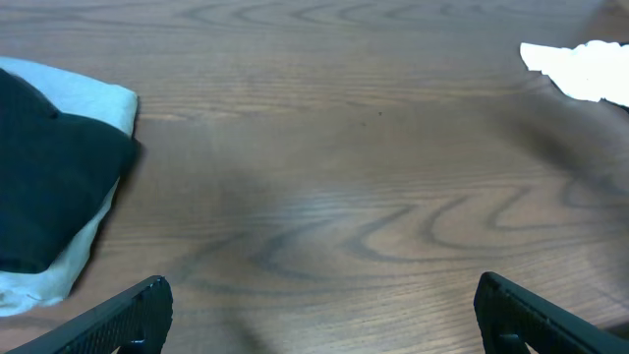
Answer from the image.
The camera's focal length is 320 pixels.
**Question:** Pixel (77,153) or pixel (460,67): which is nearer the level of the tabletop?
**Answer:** pixel (460,67)

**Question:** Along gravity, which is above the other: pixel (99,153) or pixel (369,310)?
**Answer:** pixel (99,153)

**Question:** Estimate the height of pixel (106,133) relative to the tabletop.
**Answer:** 2.4 inches

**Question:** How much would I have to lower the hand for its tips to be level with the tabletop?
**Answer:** 10.5 inches

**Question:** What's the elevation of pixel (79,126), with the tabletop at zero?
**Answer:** 2.9 inches

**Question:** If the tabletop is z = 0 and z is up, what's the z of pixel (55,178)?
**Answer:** 3.3 inches

